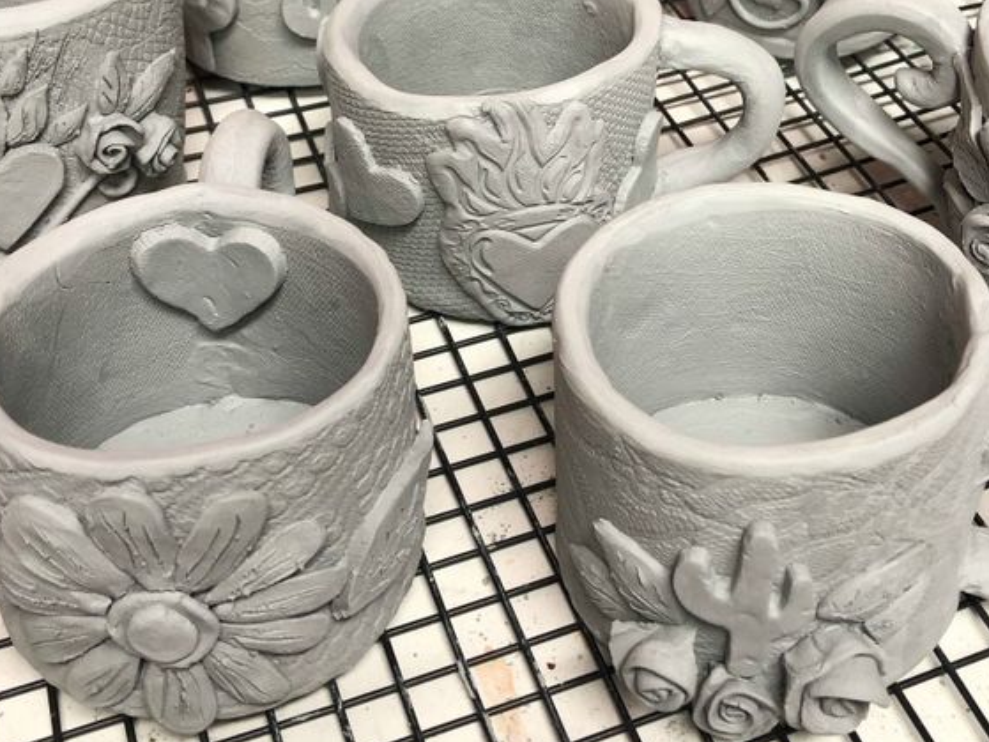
the gray clay mug at <193, 445> or the point at <786, 250> nearer to camera
The gray clay mug at <193, 445>.
the point at <59, 470> or the point at <124, 383> nearer to camera
The point at <59, 470>.
Work out which of the mug rim at <149, 216> and the point at <524, 27> is closer to the camera.
The mug rim at <149, 216>.
depth from camera for the mug handle at <910, 80>
0.582 metres.
